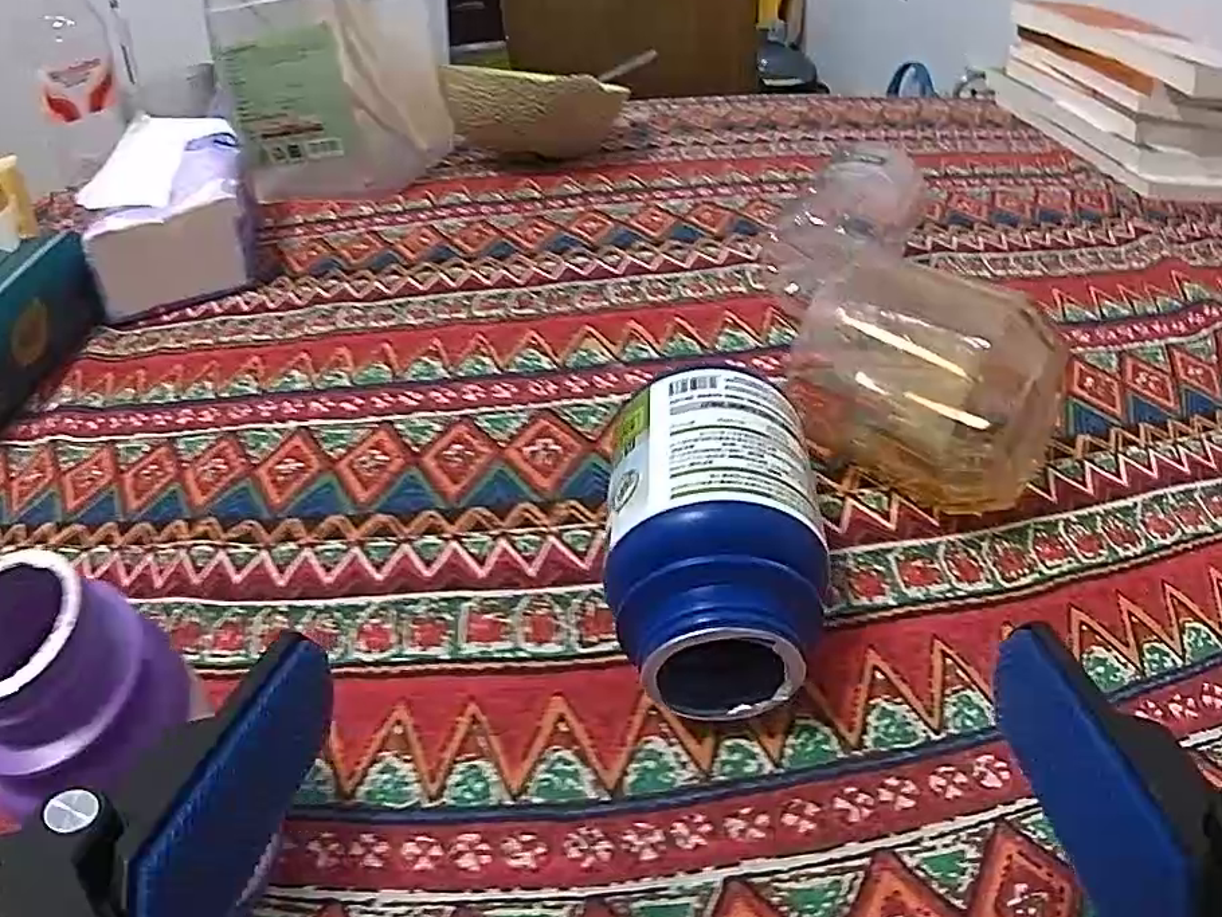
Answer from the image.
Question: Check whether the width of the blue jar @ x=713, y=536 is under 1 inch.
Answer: no

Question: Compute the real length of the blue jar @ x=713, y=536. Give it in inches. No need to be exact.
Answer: approx. 4 inches

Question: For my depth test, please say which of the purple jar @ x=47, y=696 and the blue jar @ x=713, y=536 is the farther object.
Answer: the blue jar

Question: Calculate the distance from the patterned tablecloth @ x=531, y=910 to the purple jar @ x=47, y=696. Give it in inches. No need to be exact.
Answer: approx. 5 inches

